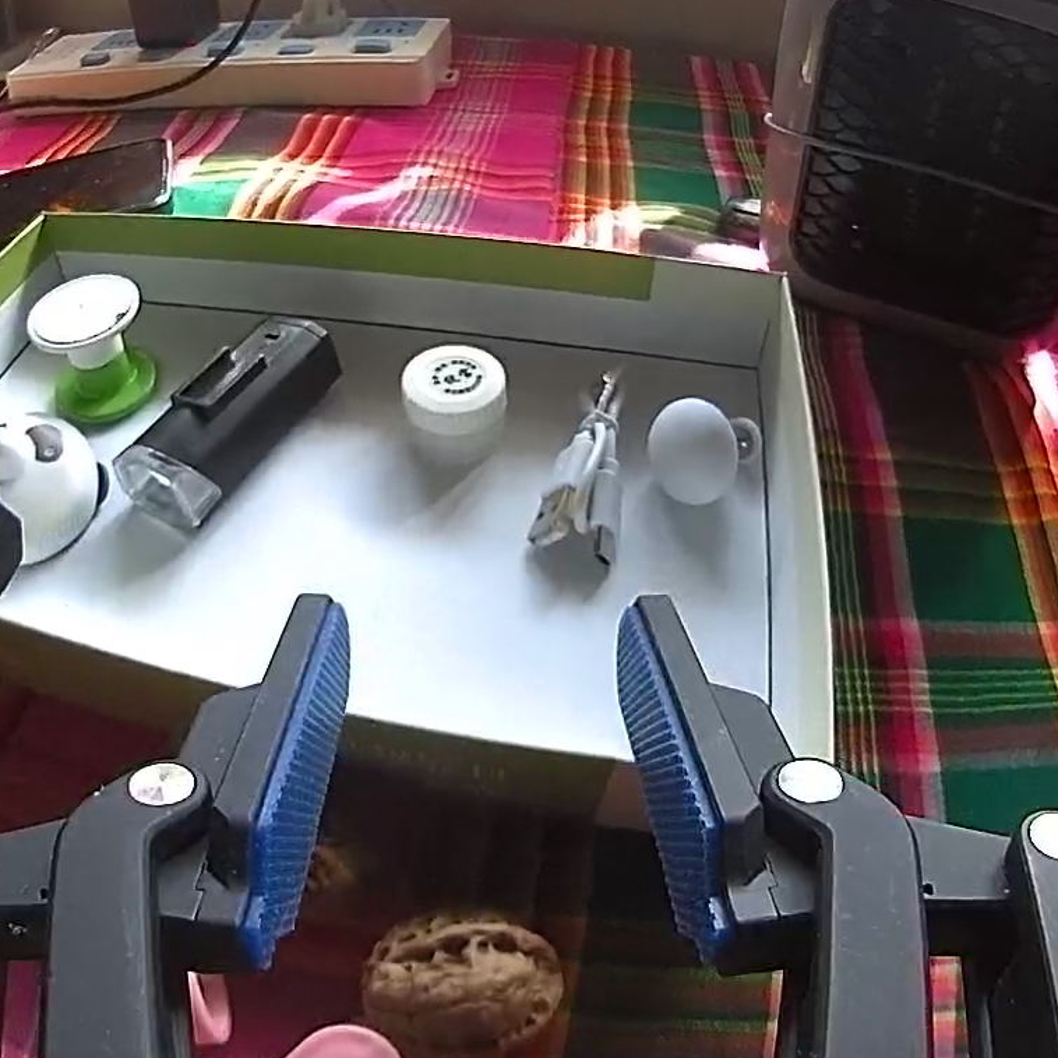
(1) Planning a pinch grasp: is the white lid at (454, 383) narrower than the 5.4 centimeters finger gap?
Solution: Yes
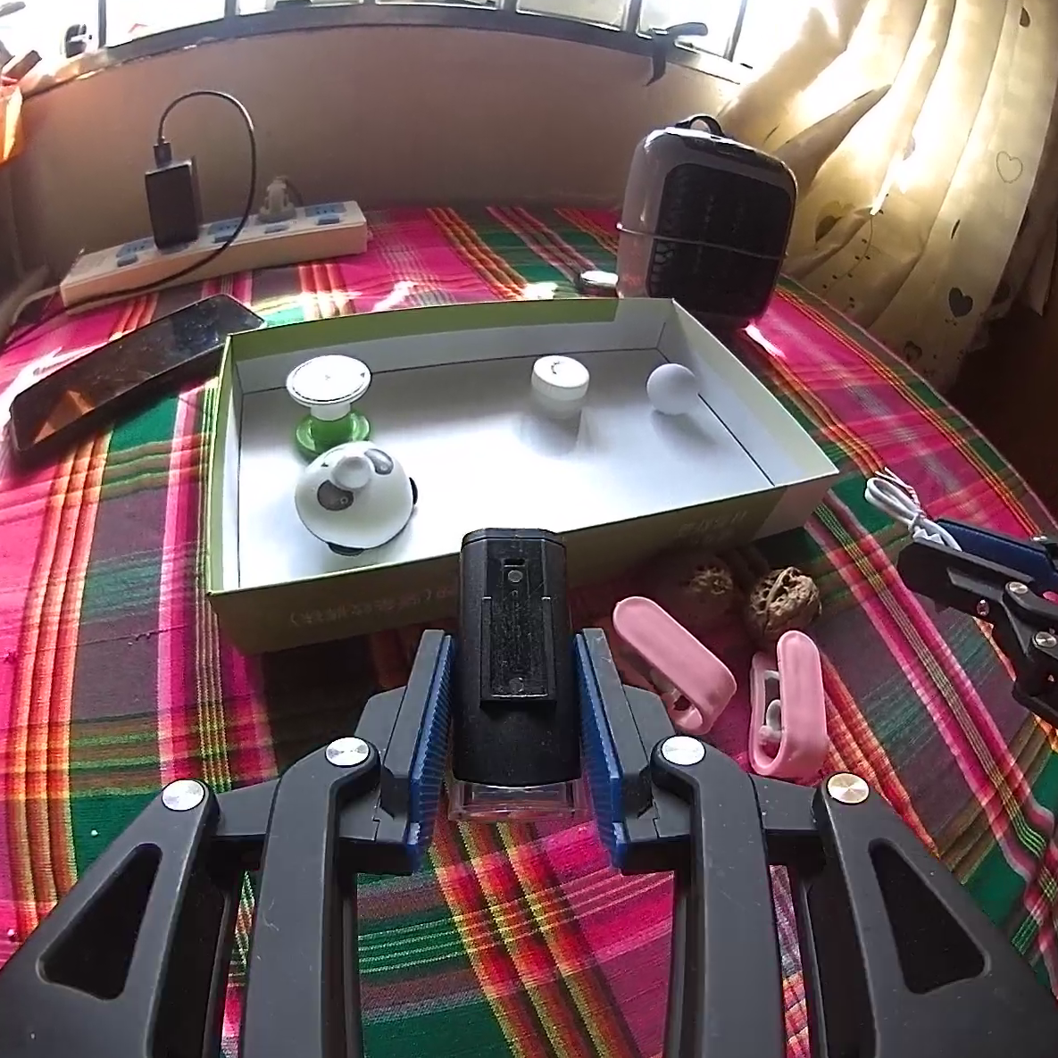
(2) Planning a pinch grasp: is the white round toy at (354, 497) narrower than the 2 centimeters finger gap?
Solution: No
